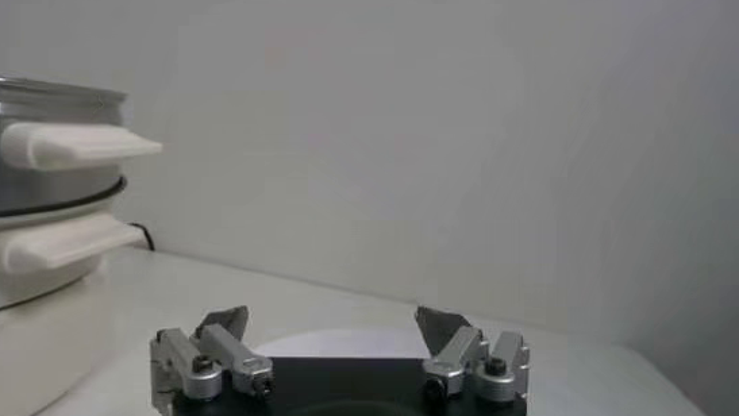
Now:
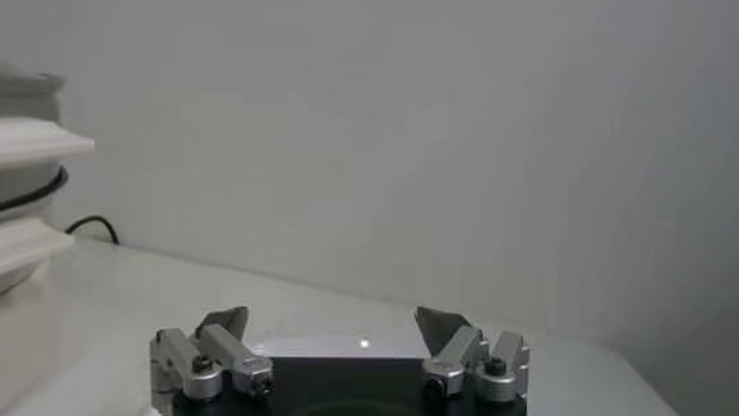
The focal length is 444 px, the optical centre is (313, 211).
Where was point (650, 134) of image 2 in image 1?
[657, 142]
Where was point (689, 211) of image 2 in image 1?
[698, 214]
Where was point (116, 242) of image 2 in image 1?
[152, 249]
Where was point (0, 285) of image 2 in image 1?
[75, 273]
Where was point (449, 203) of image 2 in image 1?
[467, 209]
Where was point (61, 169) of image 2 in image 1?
[121, 175]
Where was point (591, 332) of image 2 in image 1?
[607, 333]
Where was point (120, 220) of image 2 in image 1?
[157, 227]
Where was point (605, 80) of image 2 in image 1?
[613, 92]
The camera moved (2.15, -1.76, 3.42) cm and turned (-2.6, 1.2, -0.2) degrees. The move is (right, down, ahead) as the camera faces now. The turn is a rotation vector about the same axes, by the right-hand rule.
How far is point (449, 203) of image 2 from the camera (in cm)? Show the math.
In image 1: (467, 209)
Lens distortion: small
With the camera's turn undone = (467, 209) rotated by (2.6, -1.2, 0.2) degrees = (457, 189)
Shift in y = 189 - 203 = -14 px
Pixels from centre = 189 - 211 = -22 px
Depth = (focal length * move down - pixels from centre * move ahead) / shift = (444 * (-1.76) - (-22) * 3.42) / (-14) = (-781.44 - (-75.24)) / (-14) = -706.2 / (-14) = 50.4 cm
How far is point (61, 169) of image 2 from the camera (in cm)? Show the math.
In image 1: (121, 175)
Lens distortion: small
With the camera's turn undone = (121, 175) rotated by (2.6, -1.2, 0.2) degrees = (109, 153)
Shift in x = 109 - 61 = 48 px
Pixels from centre = 109 - 313 = -204 px
Depth = (focal length * move right - pixels from centre * move ahead) / shift = (444 * 2.15 - (-204) * 3.42) / 48 = (954.6 - (-697.68)) / 48 = 1652.28 / 48 = 34.4 cm
